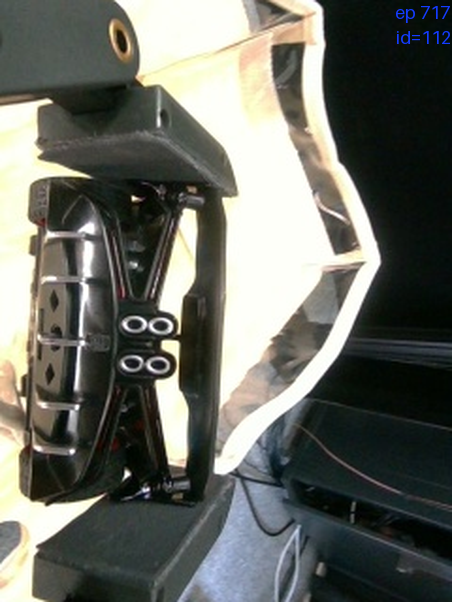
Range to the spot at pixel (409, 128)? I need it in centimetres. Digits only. 112.3
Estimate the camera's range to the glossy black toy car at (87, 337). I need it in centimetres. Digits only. 8.0
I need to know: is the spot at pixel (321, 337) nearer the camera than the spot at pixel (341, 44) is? yes
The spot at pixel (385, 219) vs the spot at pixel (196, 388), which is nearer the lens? spot at pixel (196, 388)
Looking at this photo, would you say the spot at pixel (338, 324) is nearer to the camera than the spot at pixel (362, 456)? yes
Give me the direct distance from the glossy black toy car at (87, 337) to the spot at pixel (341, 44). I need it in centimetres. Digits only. 128.2
